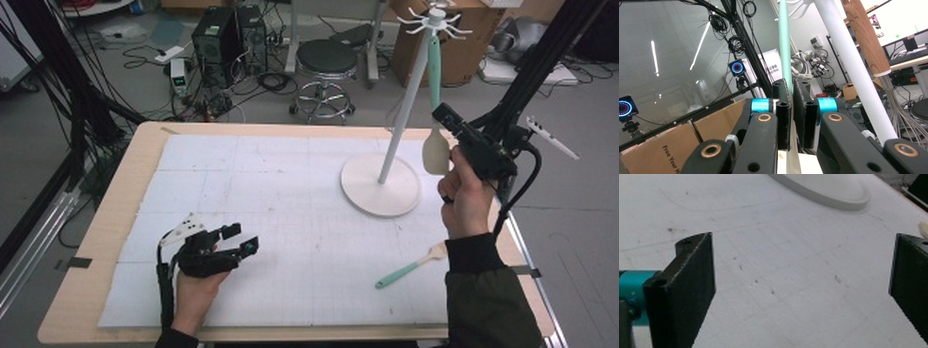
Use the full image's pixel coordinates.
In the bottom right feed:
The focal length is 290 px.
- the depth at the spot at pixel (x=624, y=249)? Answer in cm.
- About 18.3 cm
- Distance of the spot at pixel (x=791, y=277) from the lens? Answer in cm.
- About 23.2 cm
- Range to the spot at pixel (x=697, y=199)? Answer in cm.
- About 25.7 cm
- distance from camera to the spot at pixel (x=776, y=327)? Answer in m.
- About 0.189 m
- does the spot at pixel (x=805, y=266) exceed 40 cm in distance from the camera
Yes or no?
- No
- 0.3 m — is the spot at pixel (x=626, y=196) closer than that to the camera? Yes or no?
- Yes
